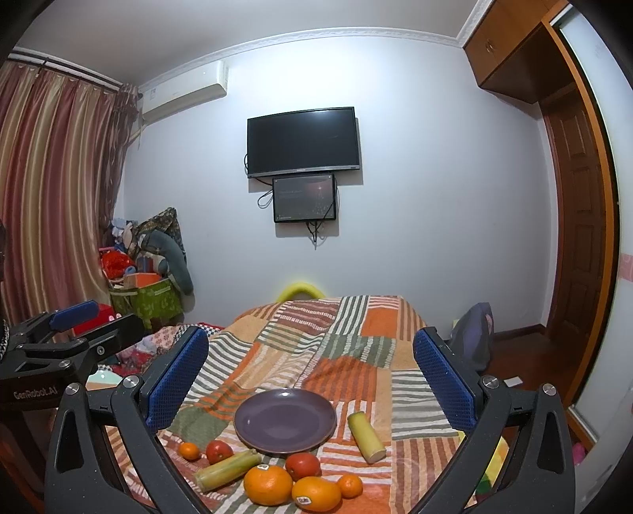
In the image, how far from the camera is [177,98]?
55.24 inches

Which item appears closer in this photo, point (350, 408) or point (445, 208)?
point (350, 408)

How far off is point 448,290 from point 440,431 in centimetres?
137.4

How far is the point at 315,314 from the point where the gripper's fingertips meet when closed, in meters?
0.716

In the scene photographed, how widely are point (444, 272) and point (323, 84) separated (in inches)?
60.37

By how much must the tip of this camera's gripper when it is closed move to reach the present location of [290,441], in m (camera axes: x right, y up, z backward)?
(-0.034, -0.270, -0.205)

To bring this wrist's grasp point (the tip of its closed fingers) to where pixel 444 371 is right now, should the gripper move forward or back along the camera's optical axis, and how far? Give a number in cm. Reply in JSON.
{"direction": "back", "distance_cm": 4.7}

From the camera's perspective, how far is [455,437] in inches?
11.40

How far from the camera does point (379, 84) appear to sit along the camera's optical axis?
4.301ft

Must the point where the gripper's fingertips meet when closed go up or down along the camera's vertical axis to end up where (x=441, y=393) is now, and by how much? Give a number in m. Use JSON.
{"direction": "down", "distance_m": 0.019}

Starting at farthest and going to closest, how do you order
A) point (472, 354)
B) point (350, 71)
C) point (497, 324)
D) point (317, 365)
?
point (497, 324)
point (350, 71)
point (472, 354)
point (317, 365)

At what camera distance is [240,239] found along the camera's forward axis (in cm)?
163.3

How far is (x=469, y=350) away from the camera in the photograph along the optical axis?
120.1 cm

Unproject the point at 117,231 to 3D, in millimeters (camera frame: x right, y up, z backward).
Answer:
(-1594, 250, -1559)

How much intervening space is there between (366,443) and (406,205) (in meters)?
1.406

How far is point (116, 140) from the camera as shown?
1448 mm

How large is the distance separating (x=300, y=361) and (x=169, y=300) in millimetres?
1411

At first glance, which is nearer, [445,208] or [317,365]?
[317,365]

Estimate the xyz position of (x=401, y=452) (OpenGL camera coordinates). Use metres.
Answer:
(0.148, -0.308, -0.284)

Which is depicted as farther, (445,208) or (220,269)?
(220,269)

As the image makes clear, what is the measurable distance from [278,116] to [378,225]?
3.196 ft

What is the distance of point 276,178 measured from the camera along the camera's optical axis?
1.461m

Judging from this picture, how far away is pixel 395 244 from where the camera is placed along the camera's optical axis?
1.488 metres

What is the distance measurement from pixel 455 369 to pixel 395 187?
5.005 feet

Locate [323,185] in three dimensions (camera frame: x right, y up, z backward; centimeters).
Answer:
(7.9, 46.2, -142.2)

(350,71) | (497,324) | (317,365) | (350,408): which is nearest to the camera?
(350,408)

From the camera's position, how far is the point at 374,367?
0.589 metres
